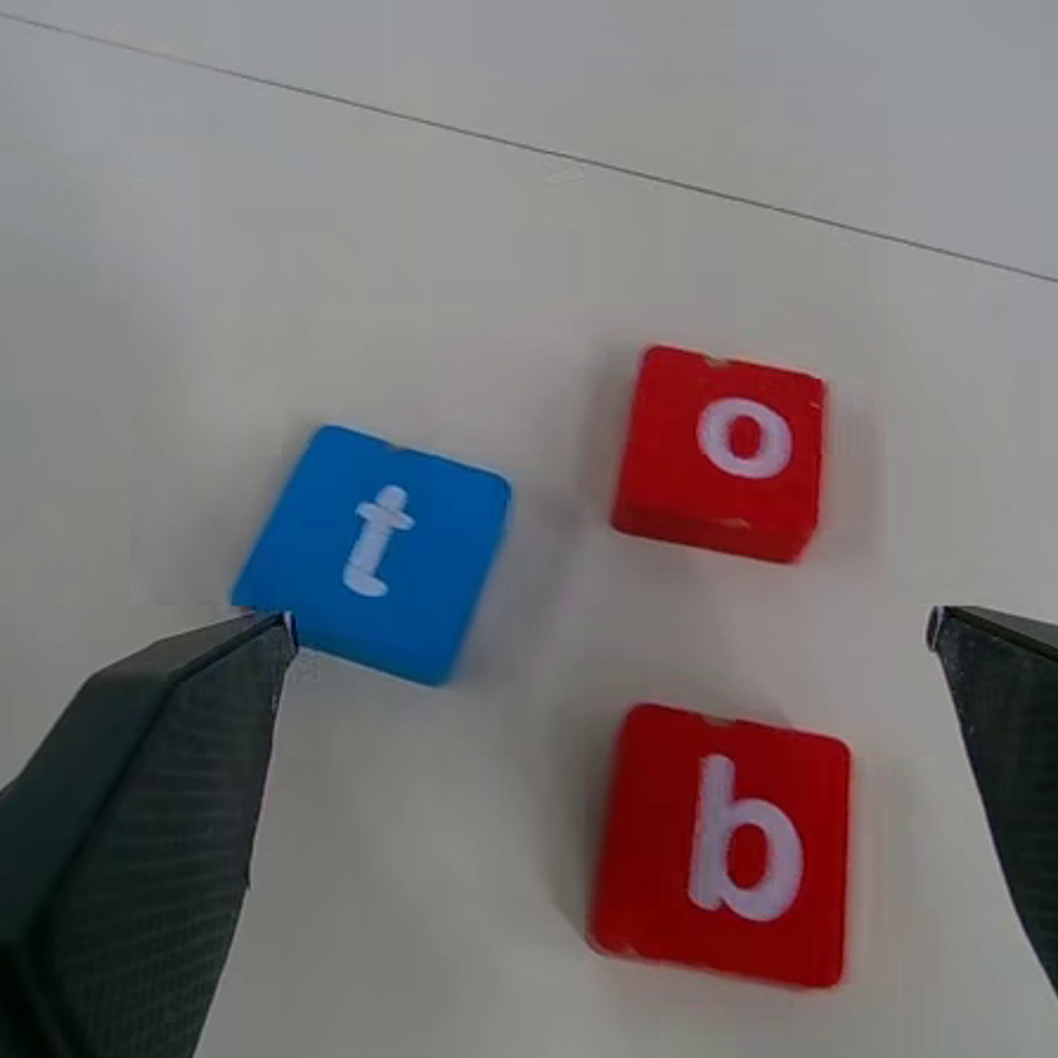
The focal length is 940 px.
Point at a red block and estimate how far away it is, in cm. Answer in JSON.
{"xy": [723, 857], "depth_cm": 11.5}
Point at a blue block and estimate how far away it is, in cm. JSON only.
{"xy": [377, 545], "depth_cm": 13.3}
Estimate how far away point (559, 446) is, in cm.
15.1
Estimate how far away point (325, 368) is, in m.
0.16
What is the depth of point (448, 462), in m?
0.14
